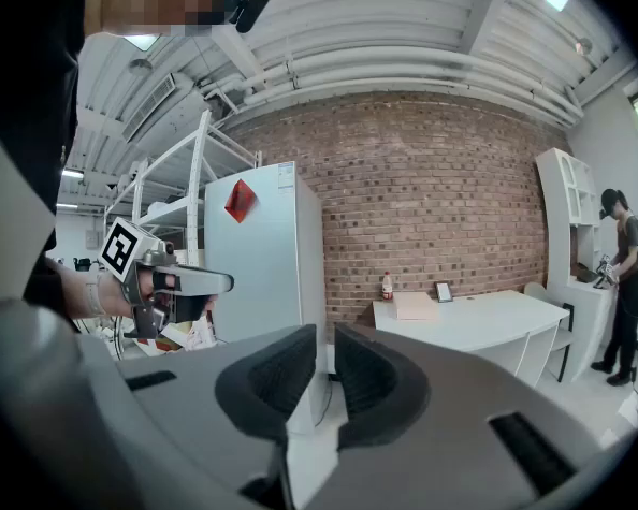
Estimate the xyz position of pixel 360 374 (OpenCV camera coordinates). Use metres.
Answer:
(0.024, 0.073, 0.085)

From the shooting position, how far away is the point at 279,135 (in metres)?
1.26

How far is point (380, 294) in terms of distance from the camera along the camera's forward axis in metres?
1.17

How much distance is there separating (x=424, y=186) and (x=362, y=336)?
1325 mm

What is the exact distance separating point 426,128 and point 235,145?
1509 millimetres

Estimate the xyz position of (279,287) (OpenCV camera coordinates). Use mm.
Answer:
(-162, 134, 655)

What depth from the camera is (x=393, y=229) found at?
1109 mm

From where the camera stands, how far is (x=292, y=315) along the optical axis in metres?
0.65

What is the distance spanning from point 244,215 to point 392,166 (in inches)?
43.08

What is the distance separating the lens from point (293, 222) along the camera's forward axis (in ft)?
2.04

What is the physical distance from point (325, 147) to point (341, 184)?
35.6 centimetres

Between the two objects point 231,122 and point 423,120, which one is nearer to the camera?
point 423,120

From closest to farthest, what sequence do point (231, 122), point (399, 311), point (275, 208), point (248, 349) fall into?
point (248, 349)
point (275, 208)
point (399, 311)
point (231, 122)

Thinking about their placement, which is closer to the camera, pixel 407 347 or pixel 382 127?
pixel 407 347

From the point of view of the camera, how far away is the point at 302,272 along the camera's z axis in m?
0.70

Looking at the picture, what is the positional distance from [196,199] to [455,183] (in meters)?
1.74

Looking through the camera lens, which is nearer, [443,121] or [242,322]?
[242,322]

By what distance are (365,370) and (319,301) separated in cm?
97.0

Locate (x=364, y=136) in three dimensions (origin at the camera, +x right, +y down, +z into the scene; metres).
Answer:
(0.365, -0.953, 1.089)

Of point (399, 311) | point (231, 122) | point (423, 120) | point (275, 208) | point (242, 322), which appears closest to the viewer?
point (275, 208)

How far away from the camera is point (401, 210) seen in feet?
3.55

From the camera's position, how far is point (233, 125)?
1.38 m

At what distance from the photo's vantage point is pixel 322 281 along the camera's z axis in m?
1.15
